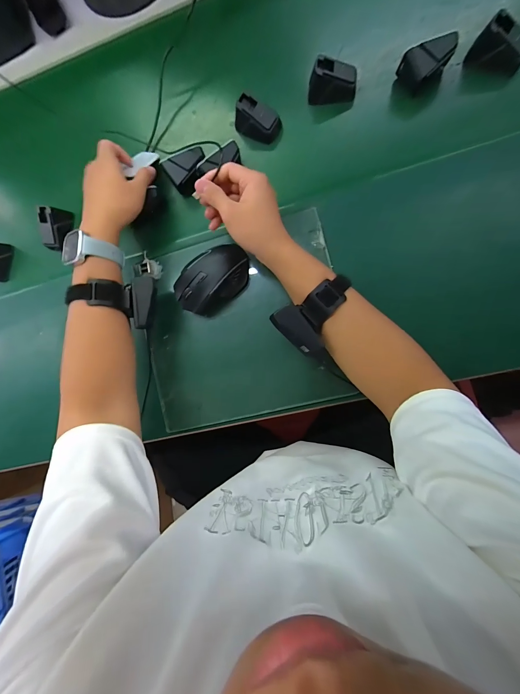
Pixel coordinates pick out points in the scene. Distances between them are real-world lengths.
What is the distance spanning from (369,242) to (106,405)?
0.669m

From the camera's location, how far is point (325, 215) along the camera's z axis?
81.7 centimetres

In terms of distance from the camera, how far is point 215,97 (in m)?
0.478

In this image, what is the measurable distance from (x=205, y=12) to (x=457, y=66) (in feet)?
1.282

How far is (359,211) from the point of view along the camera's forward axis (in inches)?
28.89

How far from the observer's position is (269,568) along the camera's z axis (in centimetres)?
28.2

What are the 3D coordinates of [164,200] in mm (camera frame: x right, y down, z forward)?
(-158, -240, 472)

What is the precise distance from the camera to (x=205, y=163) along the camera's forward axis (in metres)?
0.417

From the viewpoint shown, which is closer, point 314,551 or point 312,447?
point 314,551

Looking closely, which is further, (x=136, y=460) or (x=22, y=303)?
(x=22, y=303)

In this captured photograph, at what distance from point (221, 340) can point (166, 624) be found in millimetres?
313

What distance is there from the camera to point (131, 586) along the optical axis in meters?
0.216

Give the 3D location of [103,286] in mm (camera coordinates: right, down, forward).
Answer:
(-197, -76, 361)

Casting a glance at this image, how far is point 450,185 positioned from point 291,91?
1.071 feet

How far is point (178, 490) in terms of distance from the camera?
1.823 feet

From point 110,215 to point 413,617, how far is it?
0.496 m

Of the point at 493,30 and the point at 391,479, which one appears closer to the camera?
the point at 391,479

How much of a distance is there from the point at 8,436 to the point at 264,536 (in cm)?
49.7

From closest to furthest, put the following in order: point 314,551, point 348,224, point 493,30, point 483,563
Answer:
point 483,563 → point 314,551 → point 493,30 → point 348,224

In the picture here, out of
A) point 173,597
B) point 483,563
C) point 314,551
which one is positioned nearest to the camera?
point 483,563

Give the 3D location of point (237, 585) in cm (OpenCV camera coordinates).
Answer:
(-2.0, 20.8, 25.0)

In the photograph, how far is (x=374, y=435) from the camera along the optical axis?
44.3cm

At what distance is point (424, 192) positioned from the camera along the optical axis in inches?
22.74
